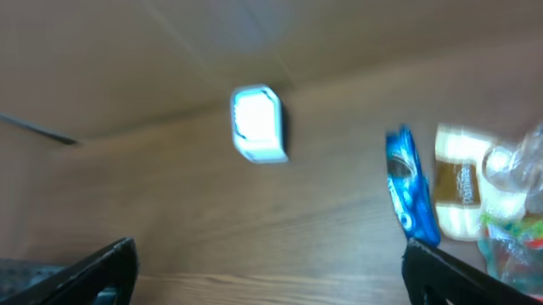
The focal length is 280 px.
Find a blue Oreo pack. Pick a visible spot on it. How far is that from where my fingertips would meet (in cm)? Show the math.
Where the fingertips would meet: at (268, 252), depth: about 9.5 cm
Blue Oreo pack: at (408, 182), depth: about 42.4 cm
Forward = object depth - fingertip depth = 42.4 - 9.5 = 32.9 cm
Right of the fingertips: about 21.6 cm
Down from the fingertips: about 1.4 cm
Total distance = sqrt(forward^2 + right^2 + down^2) = sqrt(32.9^2 + 21.6^2 + 1.4^2) = 39.4 cm
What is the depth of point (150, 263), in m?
0.603
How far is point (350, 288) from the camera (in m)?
0.428
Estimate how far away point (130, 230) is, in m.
0.662
